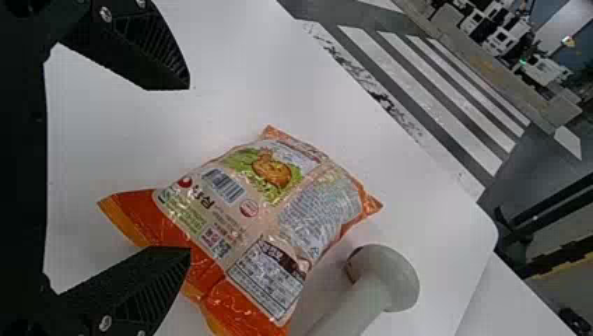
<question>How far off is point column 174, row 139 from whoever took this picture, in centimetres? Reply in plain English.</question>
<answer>Point column 174, row 139 sits about 34 cm away.</answer>
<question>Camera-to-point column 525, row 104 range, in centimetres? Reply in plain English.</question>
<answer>Depth: 542 cm.</answer>
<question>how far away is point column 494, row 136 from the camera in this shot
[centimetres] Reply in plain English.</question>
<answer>Close to 360 cm.</answer>
